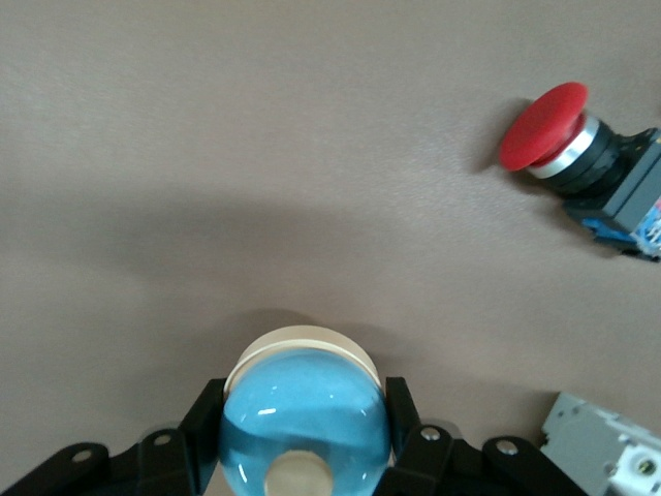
- Who's closer to the camera, the bell at pixel 305,413 or the red push button at pixel 544,126?
- Closer: the bell
- How far is point 469,322 from where the picture was taken, in inches?
- It's roughly 7.2 inches from the lens.
- ok so point 357,243 and point 288,344, which one is further away from the camera in this shot
- Probably point 357,243.
- Looking at this photo, what's the depth of point 392,56, in inches?
- Roughly 6.7 inches.
- what's the real distance point 469,322 to the bell at pixel 305,413
Report lengths in inches.
- approx 3.7 inches
